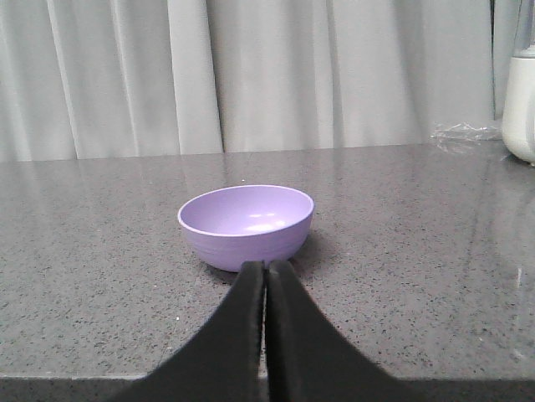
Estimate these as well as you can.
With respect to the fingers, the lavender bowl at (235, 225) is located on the left.
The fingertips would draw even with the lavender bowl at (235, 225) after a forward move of 30.5 centimeters.
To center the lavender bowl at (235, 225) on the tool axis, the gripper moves 3.0 centimeters to the left and 12.9 centimeters down.
